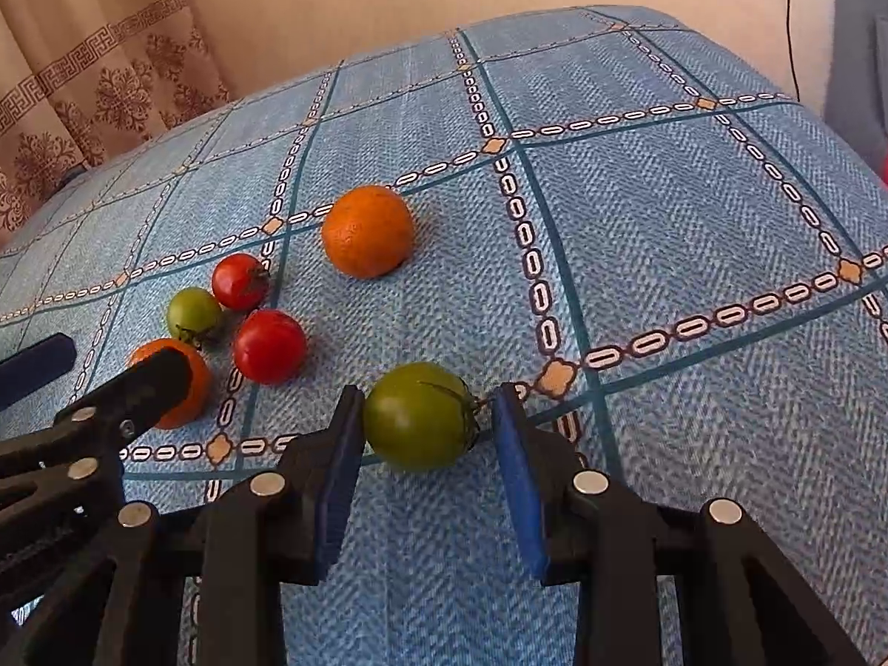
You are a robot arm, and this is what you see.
Which object is larger in real-world size, the red tomato at x=270, y=342 or the orange at x=368, y=231?
(a) the orange (b) the red tomato
Answer:
a
Please say which way the red tomato at x=270, y=342 must be moved horizontally for it to be centred in this photo.
(a) right (b) left
Answer:
a
To put the red tomato at x=270, y=342 at the orange at x=368, y=231, which way in the frame must it move? Choose up or down.
(a) down (b) up
Answer:
b
